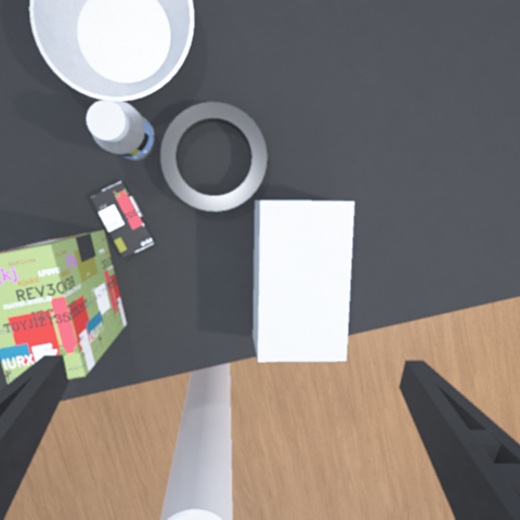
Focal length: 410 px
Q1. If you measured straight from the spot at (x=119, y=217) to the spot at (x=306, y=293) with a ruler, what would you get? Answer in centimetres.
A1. 20.6 centimeters

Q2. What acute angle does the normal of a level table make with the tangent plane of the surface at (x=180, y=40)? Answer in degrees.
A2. 30 deg

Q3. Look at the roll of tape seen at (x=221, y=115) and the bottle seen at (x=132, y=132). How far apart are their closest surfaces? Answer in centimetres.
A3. 1.0 centimeters

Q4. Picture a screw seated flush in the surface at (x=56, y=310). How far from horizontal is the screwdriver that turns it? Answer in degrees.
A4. 90 deg

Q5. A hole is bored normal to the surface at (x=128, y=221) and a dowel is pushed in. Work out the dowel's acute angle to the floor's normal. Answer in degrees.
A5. 0 deg

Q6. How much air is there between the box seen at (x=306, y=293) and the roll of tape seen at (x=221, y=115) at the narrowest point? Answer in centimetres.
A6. 0.7 centimeters

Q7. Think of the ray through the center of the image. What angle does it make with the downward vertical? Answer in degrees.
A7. 10 deg

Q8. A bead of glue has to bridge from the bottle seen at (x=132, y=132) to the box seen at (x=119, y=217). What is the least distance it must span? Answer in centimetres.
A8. 2.3 centimeters

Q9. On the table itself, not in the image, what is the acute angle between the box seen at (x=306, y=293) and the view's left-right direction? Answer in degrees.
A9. 89 deg

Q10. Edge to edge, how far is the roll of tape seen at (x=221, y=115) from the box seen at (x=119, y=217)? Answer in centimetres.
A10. 4.3 centimeters

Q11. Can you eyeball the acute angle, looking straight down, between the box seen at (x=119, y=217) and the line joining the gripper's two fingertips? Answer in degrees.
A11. 63 deg

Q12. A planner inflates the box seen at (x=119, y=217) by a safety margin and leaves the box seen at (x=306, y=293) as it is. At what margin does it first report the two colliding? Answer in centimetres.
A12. 10.6 centimeters

